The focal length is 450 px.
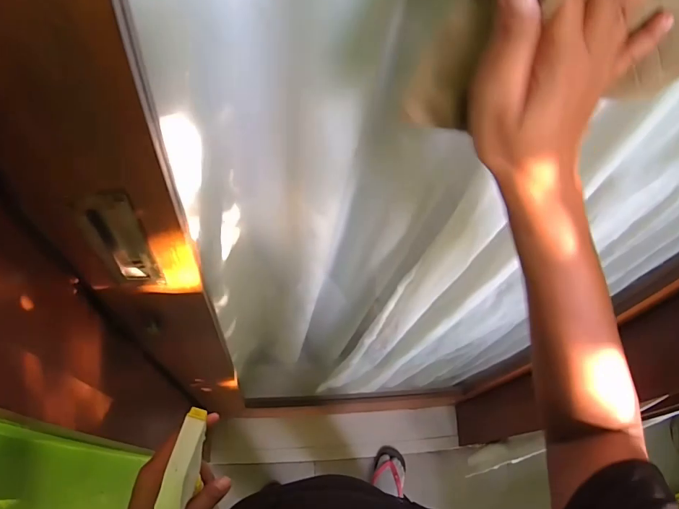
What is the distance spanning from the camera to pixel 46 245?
31.0 centimetres

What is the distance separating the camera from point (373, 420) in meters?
1.351

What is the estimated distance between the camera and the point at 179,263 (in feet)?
1.218

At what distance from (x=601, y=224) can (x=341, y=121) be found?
11.53 inches

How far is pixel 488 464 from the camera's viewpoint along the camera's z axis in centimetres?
121.1

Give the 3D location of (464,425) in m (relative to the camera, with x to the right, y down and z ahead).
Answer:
(0.422, 0.540, 1.348)

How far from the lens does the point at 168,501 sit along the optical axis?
0.288 meters

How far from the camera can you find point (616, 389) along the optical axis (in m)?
0.261

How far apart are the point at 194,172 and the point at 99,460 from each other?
23.42 inches

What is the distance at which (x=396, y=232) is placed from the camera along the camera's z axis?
0.559 metres

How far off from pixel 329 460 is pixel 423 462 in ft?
0.986

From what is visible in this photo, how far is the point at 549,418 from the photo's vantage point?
0.297 m

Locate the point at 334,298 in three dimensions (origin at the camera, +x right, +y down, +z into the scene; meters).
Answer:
(-0.012, 0.096, 0.985)

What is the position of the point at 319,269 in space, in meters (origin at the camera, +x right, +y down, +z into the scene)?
(-0.029, 0.022, 0.644)

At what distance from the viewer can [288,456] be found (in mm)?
1256
